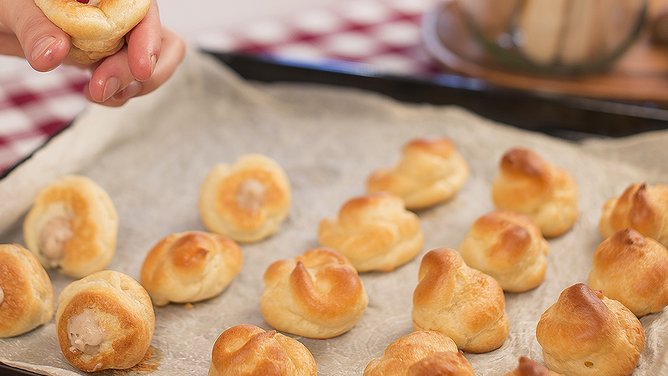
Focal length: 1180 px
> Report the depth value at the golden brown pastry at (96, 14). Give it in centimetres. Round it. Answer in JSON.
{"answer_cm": 53}
